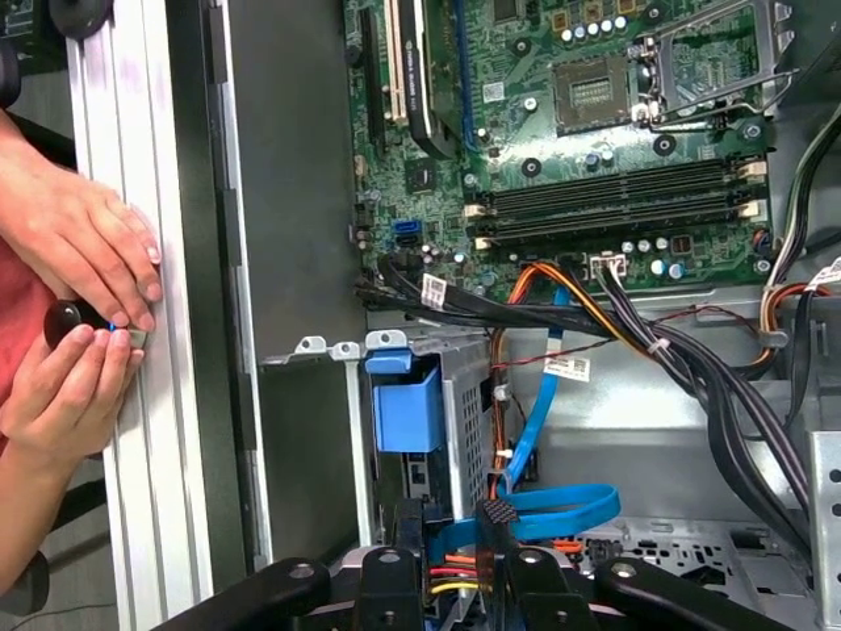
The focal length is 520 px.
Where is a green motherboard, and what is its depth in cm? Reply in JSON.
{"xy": [515, 145], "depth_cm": 32.4}
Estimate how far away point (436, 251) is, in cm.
33.5
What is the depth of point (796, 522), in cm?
18.4
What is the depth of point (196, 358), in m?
0.216
